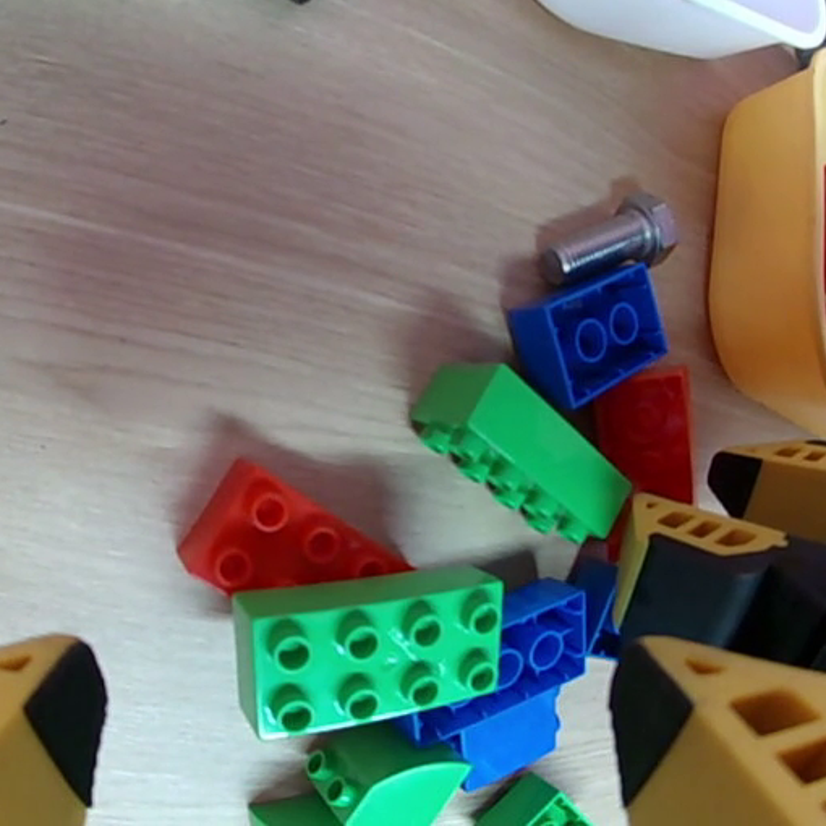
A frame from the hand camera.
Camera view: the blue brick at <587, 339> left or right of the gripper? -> Right.
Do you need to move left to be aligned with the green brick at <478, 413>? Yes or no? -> No.
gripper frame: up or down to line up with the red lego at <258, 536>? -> Down.
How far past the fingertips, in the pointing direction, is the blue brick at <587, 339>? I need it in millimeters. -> 124 millimeters.
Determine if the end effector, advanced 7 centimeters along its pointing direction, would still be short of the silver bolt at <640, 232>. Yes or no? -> Yes.
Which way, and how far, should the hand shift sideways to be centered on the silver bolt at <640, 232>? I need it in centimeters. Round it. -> Right by 10 centimeters.
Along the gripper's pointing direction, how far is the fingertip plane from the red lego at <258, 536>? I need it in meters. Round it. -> 0.06 meters.
